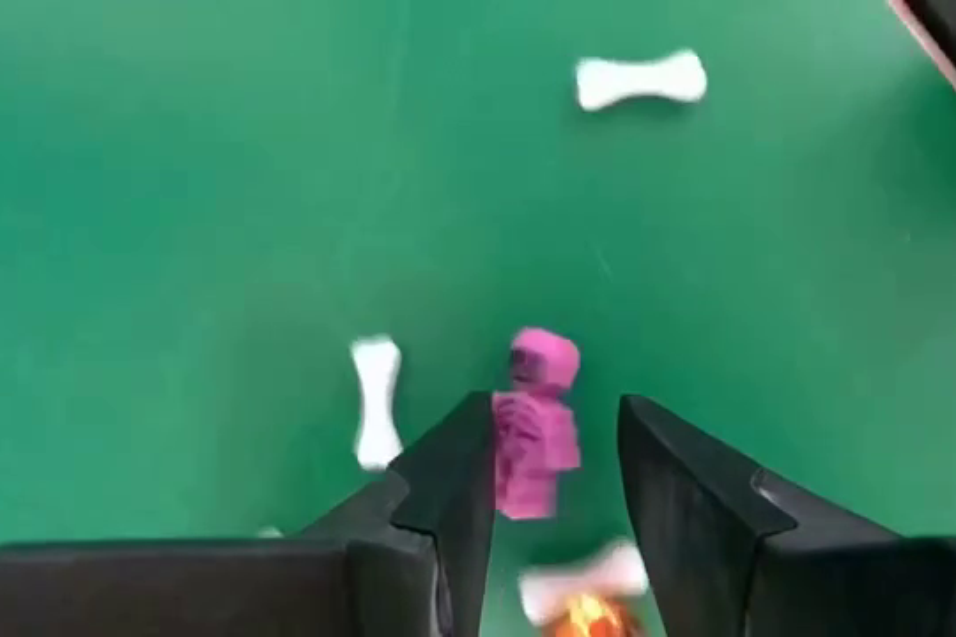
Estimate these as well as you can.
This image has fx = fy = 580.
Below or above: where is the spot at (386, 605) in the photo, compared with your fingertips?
below
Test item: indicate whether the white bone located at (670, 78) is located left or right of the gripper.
right
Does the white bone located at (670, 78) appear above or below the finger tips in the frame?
above
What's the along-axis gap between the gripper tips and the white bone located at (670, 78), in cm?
3.1 cm
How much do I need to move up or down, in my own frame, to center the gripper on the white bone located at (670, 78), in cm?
6.2 cm up
